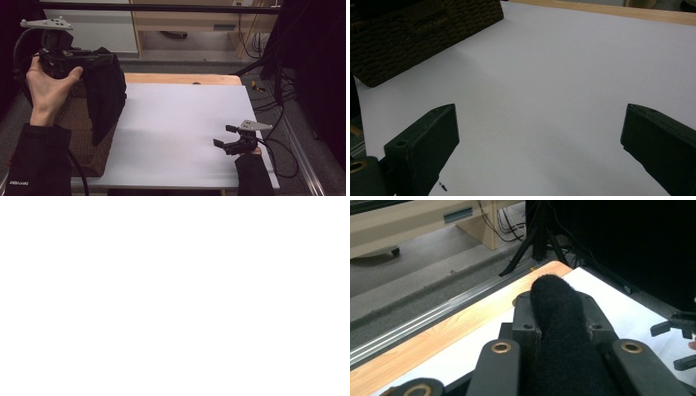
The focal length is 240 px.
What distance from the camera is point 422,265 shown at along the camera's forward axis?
69.83 inches

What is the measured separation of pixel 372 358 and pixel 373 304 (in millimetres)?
409

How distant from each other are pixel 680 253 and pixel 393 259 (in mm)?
1837

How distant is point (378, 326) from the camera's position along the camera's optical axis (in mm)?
1355

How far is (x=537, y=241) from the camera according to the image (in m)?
1.743

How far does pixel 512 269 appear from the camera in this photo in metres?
1.729

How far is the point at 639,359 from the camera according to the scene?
0.067 metres

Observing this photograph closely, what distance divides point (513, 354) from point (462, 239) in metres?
2.116

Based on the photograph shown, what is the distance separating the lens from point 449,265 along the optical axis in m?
1.787

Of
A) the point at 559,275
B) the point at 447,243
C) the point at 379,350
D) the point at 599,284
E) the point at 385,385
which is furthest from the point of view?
the point at 447,243

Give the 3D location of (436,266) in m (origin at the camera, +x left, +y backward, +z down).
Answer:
(0.636, -1.774, -0.235)

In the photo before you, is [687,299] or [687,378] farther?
[687,299]

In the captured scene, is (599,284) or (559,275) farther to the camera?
(559,275)

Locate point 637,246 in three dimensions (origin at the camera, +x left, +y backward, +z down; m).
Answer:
(-0.504, -1.029, -0.226)

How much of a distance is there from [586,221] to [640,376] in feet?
3.992

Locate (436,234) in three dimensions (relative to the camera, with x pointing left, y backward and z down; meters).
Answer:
(0.762, -2.093, -0.557)

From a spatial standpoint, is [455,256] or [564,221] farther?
[455,256]

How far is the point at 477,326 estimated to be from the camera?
63.2cm

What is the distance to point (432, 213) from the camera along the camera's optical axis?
1454 millimetres

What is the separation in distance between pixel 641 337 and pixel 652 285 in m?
0.572

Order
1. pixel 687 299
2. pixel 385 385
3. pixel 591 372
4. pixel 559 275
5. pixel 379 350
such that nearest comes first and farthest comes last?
pixel 591 372 → pixel 385 385 → pixel 559 275 → pixel 687 299 → pixel 379 350

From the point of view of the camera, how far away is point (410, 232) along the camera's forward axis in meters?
1.425

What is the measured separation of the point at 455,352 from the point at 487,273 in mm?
1231
